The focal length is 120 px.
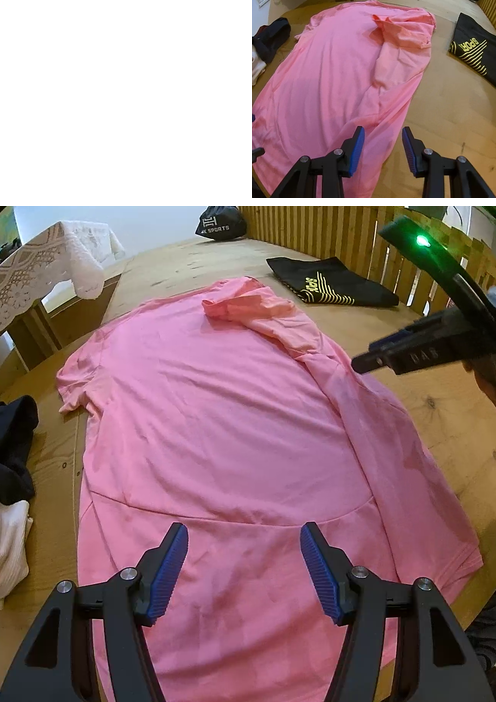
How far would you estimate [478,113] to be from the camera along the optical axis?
153 mm

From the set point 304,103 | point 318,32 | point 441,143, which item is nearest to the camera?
point 441,143

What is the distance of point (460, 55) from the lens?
7.70 inches

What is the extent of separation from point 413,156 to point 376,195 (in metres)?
0.106

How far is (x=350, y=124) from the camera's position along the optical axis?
0.153 metres

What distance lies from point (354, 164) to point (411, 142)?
0.049m

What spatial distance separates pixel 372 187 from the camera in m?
0.124

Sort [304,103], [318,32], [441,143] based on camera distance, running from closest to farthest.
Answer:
[441,143] → [304,103] → [318,32]

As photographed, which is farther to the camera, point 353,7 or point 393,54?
point 353,7

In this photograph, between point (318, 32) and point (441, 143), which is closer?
point (441, 143)

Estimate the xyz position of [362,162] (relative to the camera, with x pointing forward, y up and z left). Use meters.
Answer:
(0.133, -0.080, 0.015)

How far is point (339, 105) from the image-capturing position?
0.180m

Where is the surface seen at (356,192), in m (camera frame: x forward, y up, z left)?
(0.120, -0.124, 0.026)

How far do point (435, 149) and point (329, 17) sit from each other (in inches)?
17.74

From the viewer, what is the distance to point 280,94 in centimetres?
20.0

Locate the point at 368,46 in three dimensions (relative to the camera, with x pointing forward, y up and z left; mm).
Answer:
(226, 108, 12)

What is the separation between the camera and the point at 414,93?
178 mm

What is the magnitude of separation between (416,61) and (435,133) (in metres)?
0.128

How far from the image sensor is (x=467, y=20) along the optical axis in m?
0.233

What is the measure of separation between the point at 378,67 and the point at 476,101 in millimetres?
197

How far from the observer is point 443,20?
27.0 cm

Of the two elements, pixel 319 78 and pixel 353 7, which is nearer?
pixel 319 78

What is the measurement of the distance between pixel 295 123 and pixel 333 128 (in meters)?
0.078
